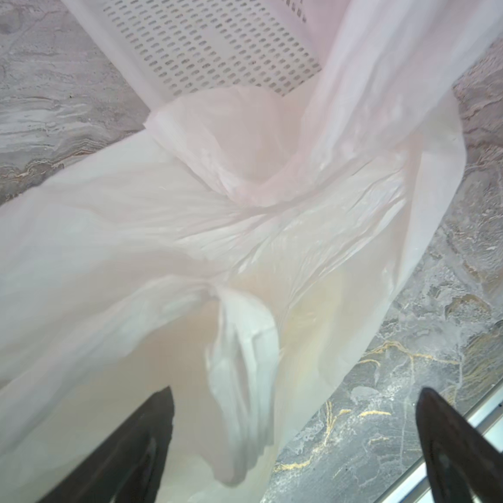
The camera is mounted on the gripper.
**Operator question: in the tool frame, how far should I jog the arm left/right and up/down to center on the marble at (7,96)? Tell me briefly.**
Shift 31.0 cm to the left and 7.3 cm up.

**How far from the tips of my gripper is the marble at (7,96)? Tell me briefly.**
I'd put it at 43.3 cm.

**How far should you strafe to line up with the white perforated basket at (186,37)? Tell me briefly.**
12.8 cm to the left, more or less.

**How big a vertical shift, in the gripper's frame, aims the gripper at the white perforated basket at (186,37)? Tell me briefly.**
That's 13.3 cm up, gripper frame.

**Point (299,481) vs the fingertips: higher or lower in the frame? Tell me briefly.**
Point (299,481) is lower in the frame.

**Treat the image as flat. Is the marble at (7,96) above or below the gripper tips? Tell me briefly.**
The marble at (7,96) appears above the gripper tips in the image.

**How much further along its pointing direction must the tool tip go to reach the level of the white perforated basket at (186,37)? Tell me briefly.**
It's 36.5 cm.

